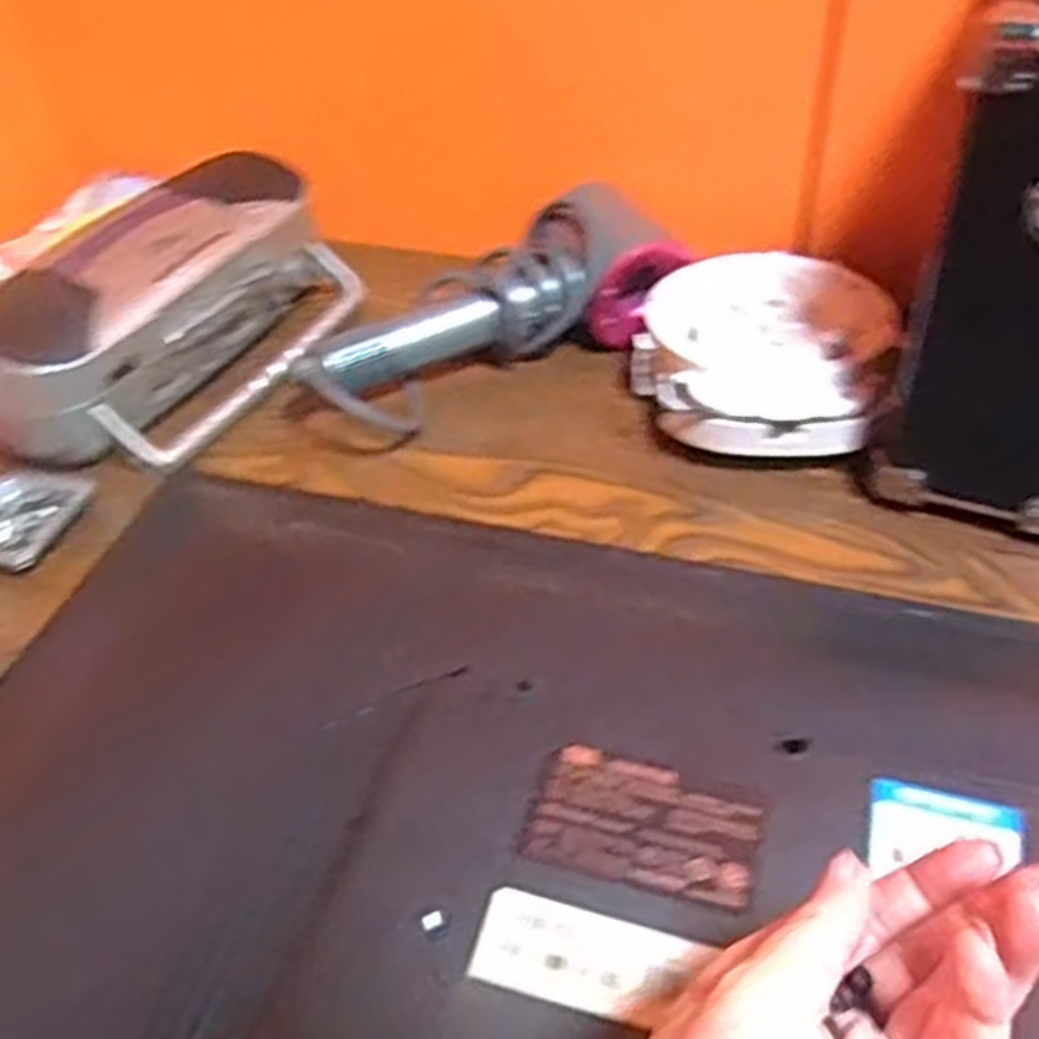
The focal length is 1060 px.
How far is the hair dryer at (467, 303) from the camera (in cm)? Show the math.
Endpoints: (346, 413), (657, 226)
Real size ≈ 22.6 cm
Size in pixels = √((657 − 346)² + (413 − 226)²) = 363 px
Distance from the camera = focal length × real size ÷ size in pixels = 1060 × 22.6 ÷ 363 = 66.0 cm
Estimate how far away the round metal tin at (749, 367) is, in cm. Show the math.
Endpoints: (630, 351), (897, 351)
Real size ≈ 15.5 cm
Size in pixels = 897 − 630 = 267 px
Distance from the camera = focal length × real size ÷ size in pixels = 1060 × 15.5 ÷ 267 = 61.5 cm
